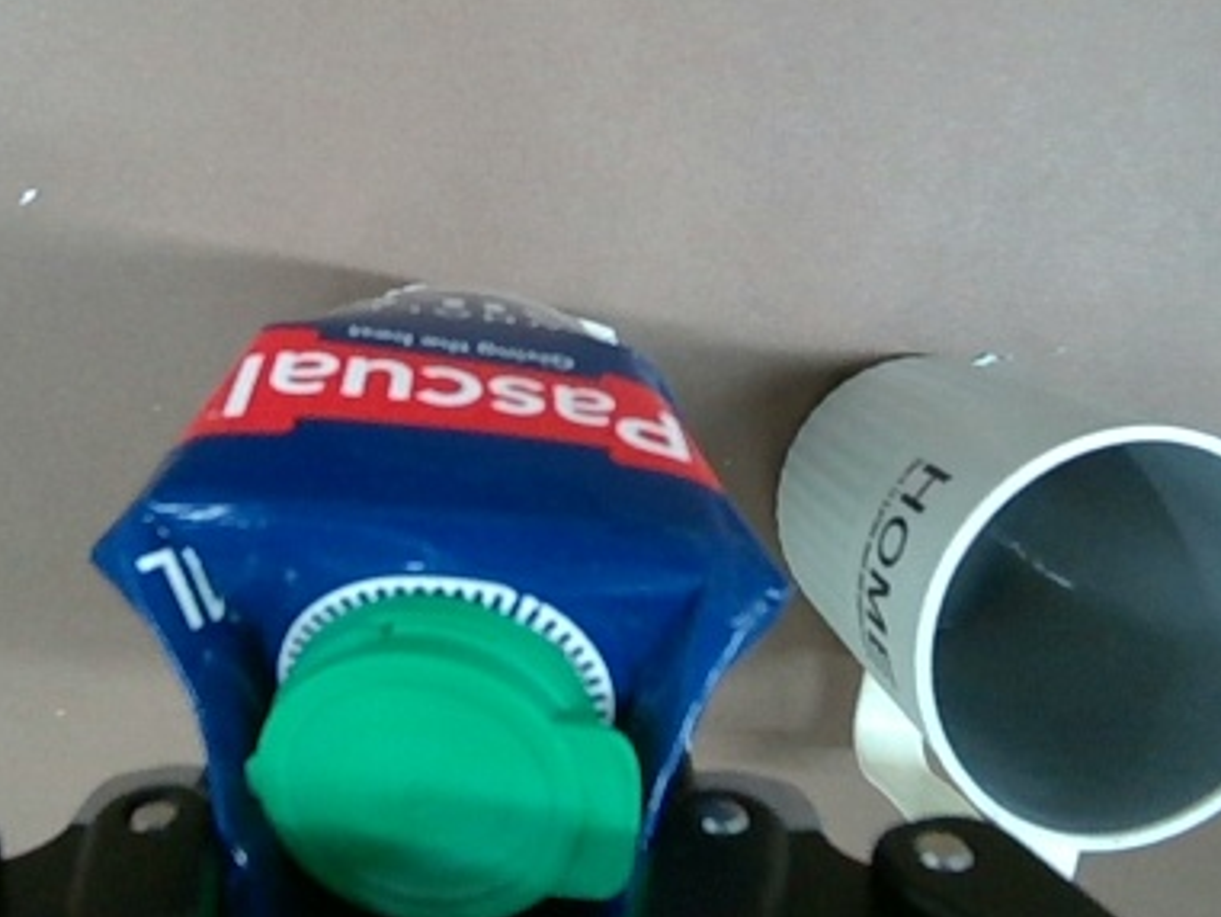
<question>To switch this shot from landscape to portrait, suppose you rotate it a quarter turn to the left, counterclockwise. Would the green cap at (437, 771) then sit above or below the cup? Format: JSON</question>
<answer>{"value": "below"}</answer>
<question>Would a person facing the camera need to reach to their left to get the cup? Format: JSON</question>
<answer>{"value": "yes"}</answer>
